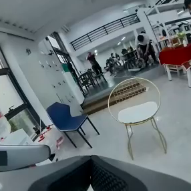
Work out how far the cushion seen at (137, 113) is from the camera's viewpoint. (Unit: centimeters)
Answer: 93.8 centimeters
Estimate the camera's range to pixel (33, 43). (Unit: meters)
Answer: 2.575 meters
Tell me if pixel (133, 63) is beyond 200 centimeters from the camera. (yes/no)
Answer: Yes
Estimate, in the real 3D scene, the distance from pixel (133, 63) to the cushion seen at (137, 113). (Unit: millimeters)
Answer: 3957 millimeters
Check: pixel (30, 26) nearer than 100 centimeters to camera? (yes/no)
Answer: No
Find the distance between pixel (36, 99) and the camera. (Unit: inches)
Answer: 75.6 inches
